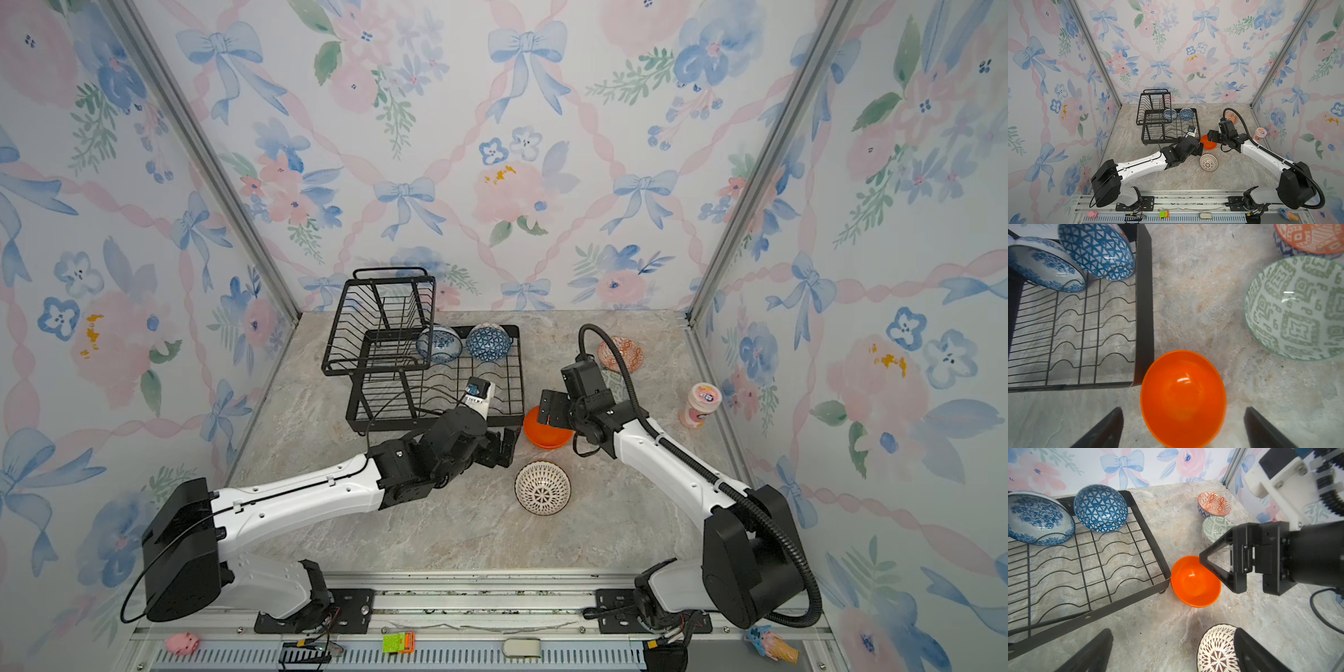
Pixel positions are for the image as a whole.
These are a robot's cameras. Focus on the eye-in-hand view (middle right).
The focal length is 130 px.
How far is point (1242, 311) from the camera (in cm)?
21.8
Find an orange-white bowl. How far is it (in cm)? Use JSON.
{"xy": [1326, 238], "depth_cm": 19.4}
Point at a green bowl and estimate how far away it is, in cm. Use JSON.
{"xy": [1305, 308], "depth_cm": 18.1}
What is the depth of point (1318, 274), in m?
0.160
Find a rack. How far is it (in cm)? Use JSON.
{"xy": [1144, 304], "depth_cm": 21.2}
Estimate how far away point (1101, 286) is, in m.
0.316
